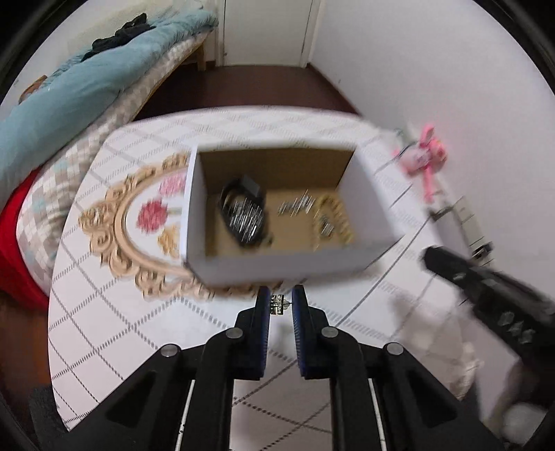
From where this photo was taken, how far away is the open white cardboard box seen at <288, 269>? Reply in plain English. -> 0.177 metres or so.
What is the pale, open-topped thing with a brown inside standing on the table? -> It is an open box with a few small items inside.
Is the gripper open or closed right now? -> It is nearly closed, with only a narrow gap between the fingertips.
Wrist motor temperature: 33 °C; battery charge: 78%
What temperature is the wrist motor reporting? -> The wrist motor is reporting 33 °C.
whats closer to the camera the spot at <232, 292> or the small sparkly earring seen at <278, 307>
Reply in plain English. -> That would be the small sparkly earring seen at <278, 307>.
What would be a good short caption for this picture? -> Robot gripper at work in a bedroom
